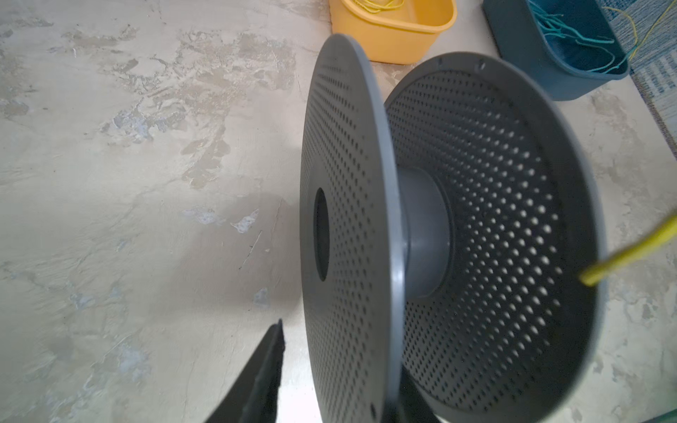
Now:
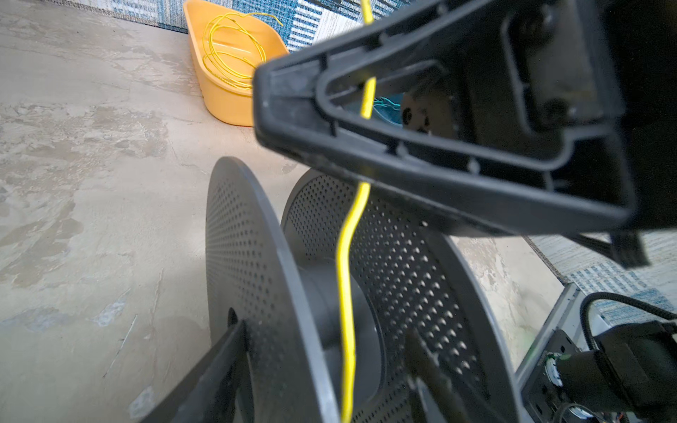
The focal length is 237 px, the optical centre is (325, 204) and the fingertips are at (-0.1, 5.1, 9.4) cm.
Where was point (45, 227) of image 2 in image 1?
[207, 144]
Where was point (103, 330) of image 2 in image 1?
[240, 236]
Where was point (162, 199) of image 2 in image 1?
[286, 133]
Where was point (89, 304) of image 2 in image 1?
[232, 212]
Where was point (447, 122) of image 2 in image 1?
out of view
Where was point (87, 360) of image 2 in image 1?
[230, 254]
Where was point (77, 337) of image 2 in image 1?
[225, 235]
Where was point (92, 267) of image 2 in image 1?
[235, 184]
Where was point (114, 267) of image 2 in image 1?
[249, 188]
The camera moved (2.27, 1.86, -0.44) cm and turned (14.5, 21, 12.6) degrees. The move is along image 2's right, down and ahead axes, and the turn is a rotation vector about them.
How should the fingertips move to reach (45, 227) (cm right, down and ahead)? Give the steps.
Match in image 1: (207, 144)
Lens distortion: small, but non-square pixels can throw off triangulation
Depth: about 20.4 cm
Right of the camera = (x - centre x) * depth / focal length = (45 - 325) * 20.4 / 237 = -24.1 cm
Down from the camera = (y - centre y) * depth / focal length = (227 - 204) * 20.4 / 237 = 2.0 cm
From the fingertips = (right, down, depth) - fingertips = (-24.1, 2.0, 20.4) - (-0.1, 5.1, 9.4) = (-24.0, -3.1, 11.0) cm
Would closing now pinch that exact spot? no
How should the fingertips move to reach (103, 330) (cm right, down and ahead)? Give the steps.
Match in image 1: (240, 236)
Lens distortion: small
Corrected for the turn = (240, 236) rotated by (-14.5, -21, -12.6) degrees = (127, 354)
Disparity in x = 127 - 103 = 24 px
Pixels from centre = 127 - 325 = -198 px
Depth = (focal length * move right - pixels from centre * move ahead) / disparity = (237 * 2.27 - (-198) * (-0.44)) / 24 = (537.99 - 87.12) / 24 = 450.87 / 24 = 18.8 cm
Right of the camera: about -17.6 cm
Down from the camera: about 9.4 cm
From the fingertips = (right, down, depth) - fingertips = (-17.6, 9.4, 18.8) - (-0.1, 5.1, 9.4) = (-17.5, 4.3, 9.4) cm
Would closing now pinch that exact spot? no
